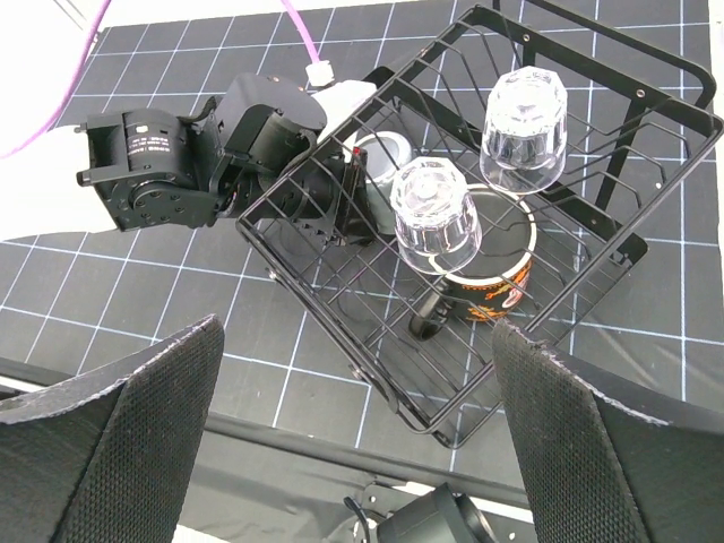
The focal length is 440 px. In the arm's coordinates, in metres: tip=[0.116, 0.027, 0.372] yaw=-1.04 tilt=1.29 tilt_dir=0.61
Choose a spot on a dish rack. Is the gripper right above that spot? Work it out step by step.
Dish rack: pixel (363, 294)
Spot straight below the gripper: (451, 417)
Offset right in the image ≈ -0.098 m
Offset up in the image ≈ 0.148 m
Image right, in the arm's axes = (cos(yaw), sin(yaw)) = (cos(-1.04), sin(-1.04)) = (0.506, -0.862)
Image up, in the arm's axes = (-sin(yaw), cos(yaw)) = (0.862, 0.506)
Move = offset right × image right + offset up × image up = -0.098 × (0.506, -0.862) + 0.148 × (0.862, 0.506) = (0.078, 0.159) m
Goal = tip + move = (0.116, 0.027) + (0.078, 0.159) = (0.194, 0.186) m
Length of the move = √(0.078² + 0.159²) = 0.177 m
Lined up (within 0.02 m)? 0.177 ≥ 0.02, so no
